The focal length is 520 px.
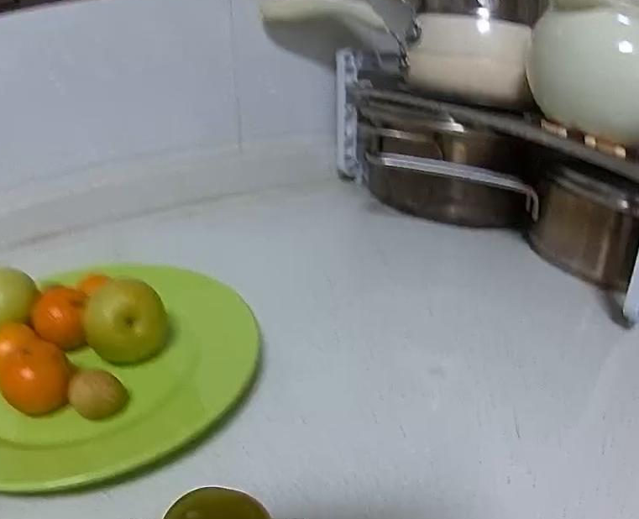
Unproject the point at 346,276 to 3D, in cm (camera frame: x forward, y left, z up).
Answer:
(41.1, -2.1, -1.3)

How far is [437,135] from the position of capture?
49.9cm

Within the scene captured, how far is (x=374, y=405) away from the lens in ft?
0.88

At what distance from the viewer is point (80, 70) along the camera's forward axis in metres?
0.47

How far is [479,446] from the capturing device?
243 mm

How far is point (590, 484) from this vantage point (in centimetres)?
22.1

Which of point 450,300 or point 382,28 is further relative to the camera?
point 382,28

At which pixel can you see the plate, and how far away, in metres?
(210, 400), 0.238 metres

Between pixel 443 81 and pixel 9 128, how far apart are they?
431 mm

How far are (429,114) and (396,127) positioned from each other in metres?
0.04

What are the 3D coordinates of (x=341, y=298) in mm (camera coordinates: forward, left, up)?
(376, -16, -28)

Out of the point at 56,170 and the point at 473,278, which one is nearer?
the point at 473,278

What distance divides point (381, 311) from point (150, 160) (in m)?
0.32

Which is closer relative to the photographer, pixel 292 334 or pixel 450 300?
pixel 292 334

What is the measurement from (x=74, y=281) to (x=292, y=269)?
0.17 metres

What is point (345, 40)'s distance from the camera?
618mm

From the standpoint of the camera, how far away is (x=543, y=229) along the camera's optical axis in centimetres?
47.4

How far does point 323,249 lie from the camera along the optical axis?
459 millimetres
